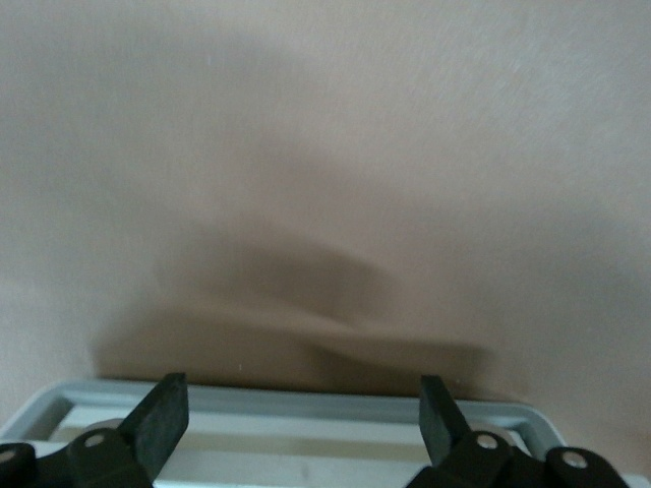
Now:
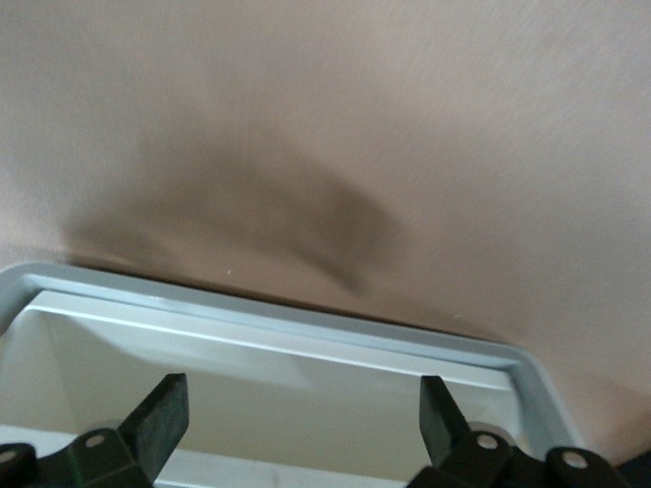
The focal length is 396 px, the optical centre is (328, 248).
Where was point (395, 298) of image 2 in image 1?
[395, 371]
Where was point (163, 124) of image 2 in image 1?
[172, 248]
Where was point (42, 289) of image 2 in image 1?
[74, 404]
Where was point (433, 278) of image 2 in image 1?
[426, 347]
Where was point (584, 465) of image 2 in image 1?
on the gripper
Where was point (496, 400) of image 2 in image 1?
hidden
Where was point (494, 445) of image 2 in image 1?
on the gripper
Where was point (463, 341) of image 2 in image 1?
[468, 404]
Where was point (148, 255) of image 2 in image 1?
[167, 361]
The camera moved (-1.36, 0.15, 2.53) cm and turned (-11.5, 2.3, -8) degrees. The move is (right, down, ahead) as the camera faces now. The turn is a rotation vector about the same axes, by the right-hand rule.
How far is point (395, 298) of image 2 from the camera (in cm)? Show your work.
Same point in image 1: (395, 371)
Lens distortion: small
With the camera's turn undone = (395, 371) rotated by (11.5, -2.3, 8) degrees = (365, 294)
Disparity in x = 365 − 395 = -30 px
Pixels from centre = 365 − 328 = 37 px
Depth = (focal length × move right − pixels from centre × move ahead) / disparity = (396 × (-1.36) − 37 × 2.53) / (-30) = (-538.56 − 93.61) / (-30) = -632.17 / (-30) = 21.1 cm
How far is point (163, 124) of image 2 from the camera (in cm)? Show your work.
Same point in image 1: (172, 248)
Lens distortion: small
With the camera's turn undone = (172, 248) rotated by (11.5, -2.3, 8) degrees = (156, 143)
Disparity in y = 143 − 124 = 19 px
Pixels from centre = 143 − 248 = -105 px
Depth = (focal length × move down − pixels from centre × move ahead) / disparity = (396 × 0.15 − (-105) × 2.53) / 19 = (59.4 − (-265.65)) / 19 = 325.05 / 19 = 17.1 cm
